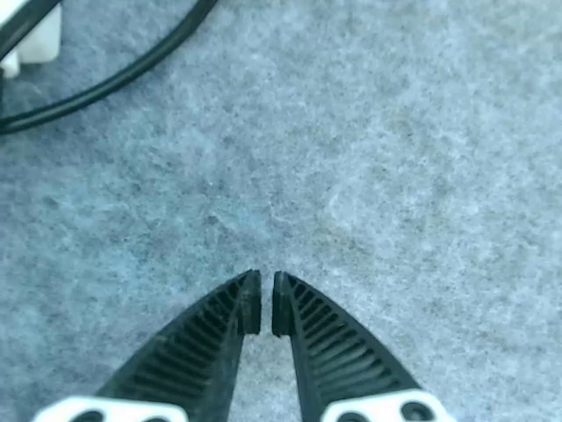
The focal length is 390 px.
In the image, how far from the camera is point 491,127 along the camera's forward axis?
0.141 m

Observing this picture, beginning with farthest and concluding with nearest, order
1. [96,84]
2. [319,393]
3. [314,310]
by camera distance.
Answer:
[96,84], [314,310], [319,393]

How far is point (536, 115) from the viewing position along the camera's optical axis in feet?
0.472

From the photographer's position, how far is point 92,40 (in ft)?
0.419

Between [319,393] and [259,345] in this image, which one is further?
[259,345]

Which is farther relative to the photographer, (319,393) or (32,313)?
(32,313)

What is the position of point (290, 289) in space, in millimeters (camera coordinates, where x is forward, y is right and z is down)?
(113, 0, 22)

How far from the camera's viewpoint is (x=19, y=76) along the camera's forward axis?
0.408ft

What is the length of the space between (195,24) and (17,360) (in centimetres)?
12.1

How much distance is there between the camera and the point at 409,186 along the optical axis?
0.138 metres

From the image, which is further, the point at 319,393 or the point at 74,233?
the point at 74,233

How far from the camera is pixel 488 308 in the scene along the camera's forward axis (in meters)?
0.142

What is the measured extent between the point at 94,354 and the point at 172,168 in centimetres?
6.4

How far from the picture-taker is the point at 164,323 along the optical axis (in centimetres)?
12.9

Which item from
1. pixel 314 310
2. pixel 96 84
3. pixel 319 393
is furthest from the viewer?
pixel 96 84

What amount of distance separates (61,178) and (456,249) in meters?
0.134

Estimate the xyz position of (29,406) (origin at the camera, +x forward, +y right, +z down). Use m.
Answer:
(0.123, -0.081, 0.061)

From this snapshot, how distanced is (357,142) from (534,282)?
0.082m

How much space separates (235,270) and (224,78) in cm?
6.4

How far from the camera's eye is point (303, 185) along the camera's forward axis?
134mm

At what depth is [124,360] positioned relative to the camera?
12.7 cm

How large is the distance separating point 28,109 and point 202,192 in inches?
2.34

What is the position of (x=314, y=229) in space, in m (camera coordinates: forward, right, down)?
(0.135, 0.009, 0.006)
